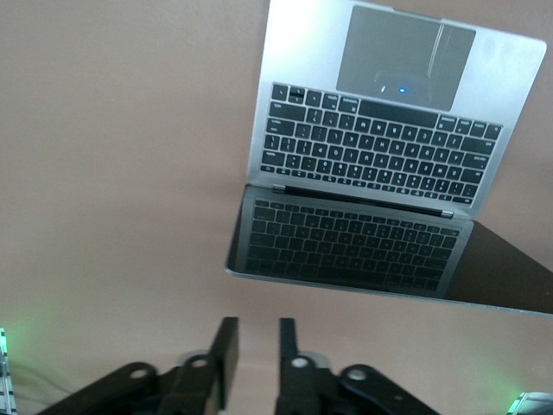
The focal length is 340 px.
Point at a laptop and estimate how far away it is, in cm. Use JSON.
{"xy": [389, 108], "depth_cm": 37.7}
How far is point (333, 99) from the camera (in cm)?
37.1
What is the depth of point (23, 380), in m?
0.515
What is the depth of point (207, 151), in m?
0.394
